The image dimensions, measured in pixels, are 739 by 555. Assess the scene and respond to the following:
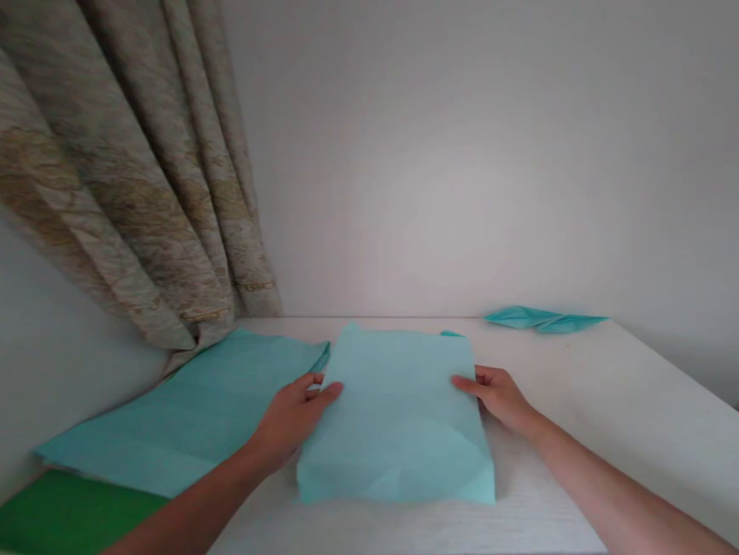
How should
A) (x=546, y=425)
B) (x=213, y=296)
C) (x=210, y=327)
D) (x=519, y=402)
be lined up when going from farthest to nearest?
(x=210, y=327) → (x=213, y=296) → (x=519, y=402) → (x=546, y=425)

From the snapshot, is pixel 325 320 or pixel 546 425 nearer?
pixel 546 425

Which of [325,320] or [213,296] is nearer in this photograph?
[213,296]

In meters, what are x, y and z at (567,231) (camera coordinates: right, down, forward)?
(0.475, -0.145, 0.565)

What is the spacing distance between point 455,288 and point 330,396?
0.386 metres

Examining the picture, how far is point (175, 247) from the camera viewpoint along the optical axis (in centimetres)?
39.0

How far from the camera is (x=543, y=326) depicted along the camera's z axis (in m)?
0.542

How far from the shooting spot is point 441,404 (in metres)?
0.332

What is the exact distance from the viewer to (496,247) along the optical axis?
56.5 cm

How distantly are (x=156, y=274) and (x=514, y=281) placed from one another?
0.647m

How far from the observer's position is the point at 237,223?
485 mm

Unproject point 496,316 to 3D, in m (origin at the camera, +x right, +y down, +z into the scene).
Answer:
(0.299, 0.121, 0.580)

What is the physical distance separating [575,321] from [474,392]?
398mm

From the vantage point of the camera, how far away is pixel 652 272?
0.572m

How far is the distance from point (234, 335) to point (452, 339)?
1.507ft

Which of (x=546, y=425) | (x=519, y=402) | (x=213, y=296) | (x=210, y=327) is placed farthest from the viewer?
(x=210, y=327)

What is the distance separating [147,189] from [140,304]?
0.599ft

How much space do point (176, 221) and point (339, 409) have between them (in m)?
0.363

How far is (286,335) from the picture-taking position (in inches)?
23.61

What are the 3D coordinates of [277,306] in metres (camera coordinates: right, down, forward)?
(-0.205, 0.090, 0.656)

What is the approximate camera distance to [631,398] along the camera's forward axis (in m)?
0.347

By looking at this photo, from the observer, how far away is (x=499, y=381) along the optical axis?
333 millimetres
